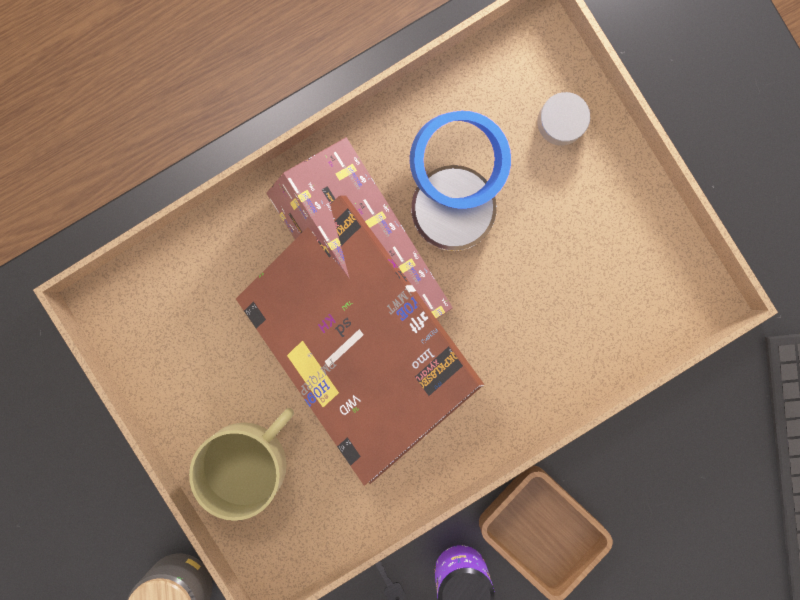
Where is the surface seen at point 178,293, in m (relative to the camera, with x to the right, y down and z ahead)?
(-0.225, -0.007, 1.518)

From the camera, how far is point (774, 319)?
1.521 meters

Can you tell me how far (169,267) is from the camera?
1518mm

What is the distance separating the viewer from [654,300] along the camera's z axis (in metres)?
1.518

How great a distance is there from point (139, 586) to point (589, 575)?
17.94 inches

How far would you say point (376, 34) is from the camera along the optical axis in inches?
90.01

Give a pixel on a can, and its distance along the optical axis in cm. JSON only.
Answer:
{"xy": [462, 575], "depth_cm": 138.7}

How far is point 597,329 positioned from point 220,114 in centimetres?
95.7

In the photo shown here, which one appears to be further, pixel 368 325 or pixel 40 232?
pixel 40 232

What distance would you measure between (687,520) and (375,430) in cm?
34.9

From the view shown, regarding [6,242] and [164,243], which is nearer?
[164,243]

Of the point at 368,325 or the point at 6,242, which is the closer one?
the point at 368,325

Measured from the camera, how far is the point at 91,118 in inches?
90.02

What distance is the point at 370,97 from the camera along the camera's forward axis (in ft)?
4.967

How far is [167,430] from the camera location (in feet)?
4.981

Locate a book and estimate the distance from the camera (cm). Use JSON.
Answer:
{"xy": [359, 344], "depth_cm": 141.8}

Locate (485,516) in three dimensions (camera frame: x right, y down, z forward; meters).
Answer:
(0.085, 0.216, 1.489)

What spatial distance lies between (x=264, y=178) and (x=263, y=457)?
28.3cm

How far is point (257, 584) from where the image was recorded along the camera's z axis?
4.982 ft
